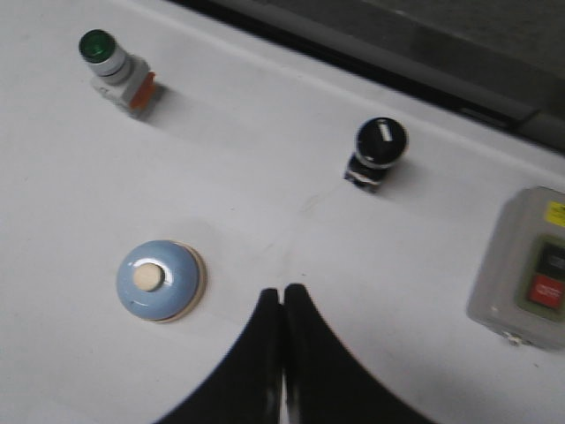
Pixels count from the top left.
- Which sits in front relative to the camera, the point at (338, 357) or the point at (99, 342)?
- The point at (338, 357)
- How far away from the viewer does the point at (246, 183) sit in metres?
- 0.339 m
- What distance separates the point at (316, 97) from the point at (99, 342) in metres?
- 0.248 m
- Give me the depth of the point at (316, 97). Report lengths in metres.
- 0.354 m
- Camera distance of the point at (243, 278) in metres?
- 0.321 m
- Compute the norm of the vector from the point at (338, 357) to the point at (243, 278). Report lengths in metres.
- 0.247 m
